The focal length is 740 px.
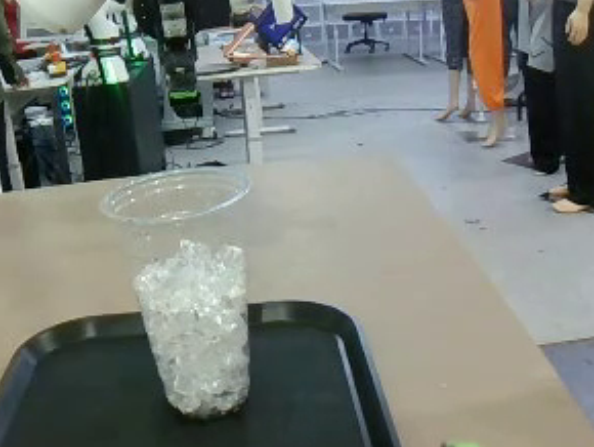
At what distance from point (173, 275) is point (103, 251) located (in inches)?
14.23

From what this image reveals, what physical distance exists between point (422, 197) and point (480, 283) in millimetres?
231

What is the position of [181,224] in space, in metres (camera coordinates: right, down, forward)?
(-0.066, 0.001, 0.414)

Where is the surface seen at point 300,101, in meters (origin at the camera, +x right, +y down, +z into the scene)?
(0.033, -0.903, 5.413)

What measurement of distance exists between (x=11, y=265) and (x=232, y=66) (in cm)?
229.0

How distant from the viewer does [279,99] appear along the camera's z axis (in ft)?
18.06

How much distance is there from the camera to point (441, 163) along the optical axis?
13.103ft

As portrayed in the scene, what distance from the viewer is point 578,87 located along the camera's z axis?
314.3 centimetres

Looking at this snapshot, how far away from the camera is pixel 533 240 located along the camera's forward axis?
2932 mm

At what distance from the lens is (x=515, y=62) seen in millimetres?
4571

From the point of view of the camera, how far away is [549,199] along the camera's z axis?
10.899 ft

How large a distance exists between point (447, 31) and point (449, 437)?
461.5 centimetres

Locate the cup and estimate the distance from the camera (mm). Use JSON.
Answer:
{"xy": [189, 300], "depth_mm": 426}

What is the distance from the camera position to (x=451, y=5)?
4612 mm

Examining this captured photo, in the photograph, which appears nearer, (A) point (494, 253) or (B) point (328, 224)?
(B) point (328, 224)

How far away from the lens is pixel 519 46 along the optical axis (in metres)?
3.85

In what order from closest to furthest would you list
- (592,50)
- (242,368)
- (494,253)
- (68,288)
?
1. (242,368)
2. (68,288)
3. (494,253)
4. (592,50)

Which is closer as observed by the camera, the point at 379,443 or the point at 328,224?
the point at 379,443
